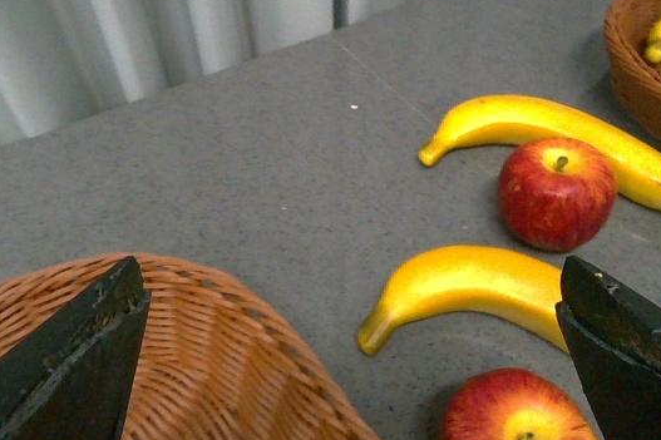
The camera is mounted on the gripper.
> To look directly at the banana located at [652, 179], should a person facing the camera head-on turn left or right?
left
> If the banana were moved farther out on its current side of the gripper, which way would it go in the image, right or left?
right
